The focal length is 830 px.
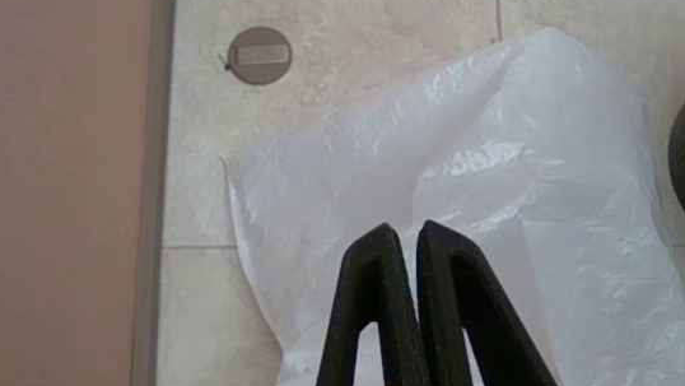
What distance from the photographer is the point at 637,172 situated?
1.949 ft

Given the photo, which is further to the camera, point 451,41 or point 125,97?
point 451,41

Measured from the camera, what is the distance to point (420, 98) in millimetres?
672

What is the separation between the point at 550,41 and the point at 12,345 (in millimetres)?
446

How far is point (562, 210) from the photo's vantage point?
22.53 inches

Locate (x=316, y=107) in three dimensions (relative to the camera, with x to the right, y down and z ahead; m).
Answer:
(-0.026, -0.075, 0.777)

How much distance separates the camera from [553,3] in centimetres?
82.1

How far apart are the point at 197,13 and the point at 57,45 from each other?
0.331 metres

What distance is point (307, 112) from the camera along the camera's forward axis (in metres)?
0.776

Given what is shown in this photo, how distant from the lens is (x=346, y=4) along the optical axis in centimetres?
81.8

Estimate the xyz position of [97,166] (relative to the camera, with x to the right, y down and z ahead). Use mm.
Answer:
(-164, -16, 558)

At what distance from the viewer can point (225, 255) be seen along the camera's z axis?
0.718 m

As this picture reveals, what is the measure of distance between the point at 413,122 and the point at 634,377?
25.3cm

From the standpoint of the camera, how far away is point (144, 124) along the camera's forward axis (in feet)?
2.259

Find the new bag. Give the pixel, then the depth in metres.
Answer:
(545, 176), 0.578 metres

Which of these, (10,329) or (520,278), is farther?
(520,278)

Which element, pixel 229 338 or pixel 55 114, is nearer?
pixel 55 114

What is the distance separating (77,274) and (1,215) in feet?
0.359
